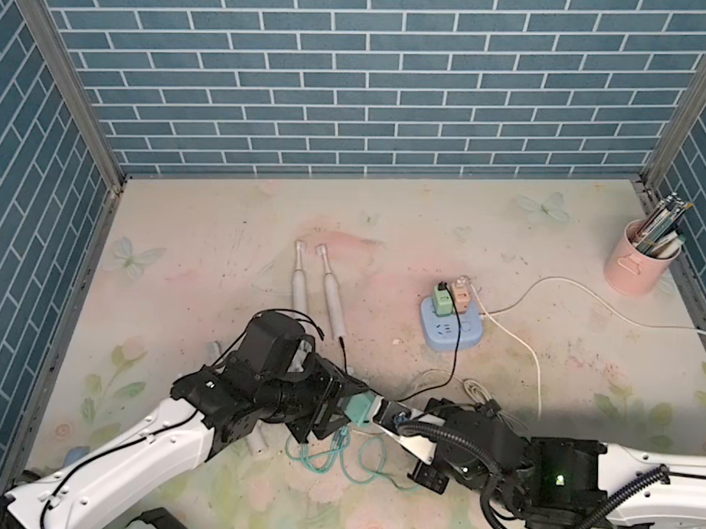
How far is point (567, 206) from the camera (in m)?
1.197
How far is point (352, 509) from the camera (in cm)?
81.2
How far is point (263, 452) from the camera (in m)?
0.856
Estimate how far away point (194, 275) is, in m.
1.069
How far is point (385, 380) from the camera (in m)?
0.940
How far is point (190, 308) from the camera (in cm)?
102.2
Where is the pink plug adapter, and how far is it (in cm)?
(462, 286), 96.1 cm
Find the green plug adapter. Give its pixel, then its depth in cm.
(442, 305), 94.9 cm
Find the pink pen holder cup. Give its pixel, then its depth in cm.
(642, 251), 100.2 cm
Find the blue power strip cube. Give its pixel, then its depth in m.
(440, 331), 0.966 m
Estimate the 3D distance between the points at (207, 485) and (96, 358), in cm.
30.6
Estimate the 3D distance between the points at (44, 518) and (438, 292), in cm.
65.7
